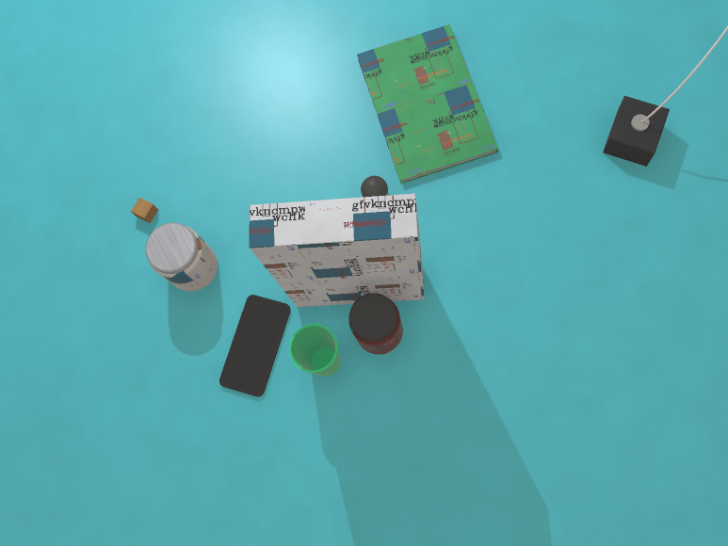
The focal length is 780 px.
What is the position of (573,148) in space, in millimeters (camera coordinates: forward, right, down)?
(1229, 328, -196)

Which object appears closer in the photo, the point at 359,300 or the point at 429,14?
the point at 359,300

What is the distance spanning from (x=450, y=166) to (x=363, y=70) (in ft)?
0.719

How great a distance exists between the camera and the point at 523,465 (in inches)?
43.74

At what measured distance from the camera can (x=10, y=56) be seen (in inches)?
54.18

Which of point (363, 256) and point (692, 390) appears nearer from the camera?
point (363, 256)

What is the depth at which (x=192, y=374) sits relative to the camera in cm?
119.3

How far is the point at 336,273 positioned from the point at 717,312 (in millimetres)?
565

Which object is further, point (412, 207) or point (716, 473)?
point (716, 473)

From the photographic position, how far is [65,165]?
1.309 m

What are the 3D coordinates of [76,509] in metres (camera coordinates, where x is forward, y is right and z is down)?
(1.156, -0.423, 0.348)

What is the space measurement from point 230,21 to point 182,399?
0.649m

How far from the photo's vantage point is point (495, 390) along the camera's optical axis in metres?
1.142

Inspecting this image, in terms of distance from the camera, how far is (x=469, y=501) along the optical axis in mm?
1105

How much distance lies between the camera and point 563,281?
1.175m

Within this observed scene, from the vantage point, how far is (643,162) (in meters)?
1.198

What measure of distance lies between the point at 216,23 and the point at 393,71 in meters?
0.328
